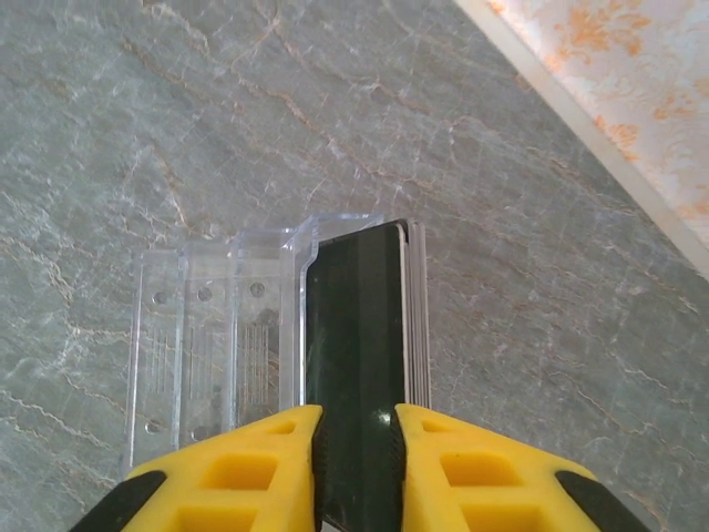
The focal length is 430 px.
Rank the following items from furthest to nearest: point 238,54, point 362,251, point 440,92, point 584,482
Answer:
point 440,92 → point 238,54 → point 362,251 → point 584,482

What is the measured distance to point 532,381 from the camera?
0.819 ft

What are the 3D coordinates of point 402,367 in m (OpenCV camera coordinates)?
(0.011, 0.027, 0.112)

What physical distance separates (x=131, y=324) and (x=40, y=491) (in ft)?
0.269

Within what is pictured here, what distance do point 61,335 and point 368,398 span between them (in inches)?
6.72

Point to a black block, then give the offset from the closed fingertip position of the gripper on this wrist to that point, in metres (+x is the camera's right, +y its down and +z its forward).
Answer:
[355, 321], offset (-0.002, -0.018, 0.034)

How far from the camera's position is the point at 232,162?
0.774 ft

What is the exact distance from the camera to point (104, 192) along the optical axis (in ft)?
0.724

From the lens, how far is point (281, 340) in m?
0.225

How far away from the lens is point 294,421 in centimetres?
8.1

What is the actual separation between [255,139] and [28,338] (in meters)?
0.149

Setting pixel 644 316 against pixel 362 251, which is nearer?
pixel 362 251

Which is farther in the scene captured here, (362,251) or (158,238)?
(158,238)

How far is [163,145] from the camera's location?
0.230m

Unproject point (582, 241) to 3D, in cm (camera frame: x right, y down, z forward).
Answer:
(14.1, -1.3, 27.2)

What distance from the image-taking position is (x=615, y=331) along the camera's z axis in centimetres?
26.6

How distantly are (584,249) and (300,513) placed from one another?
10.24 inches

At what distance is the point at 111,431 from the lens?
20.4 centimetres
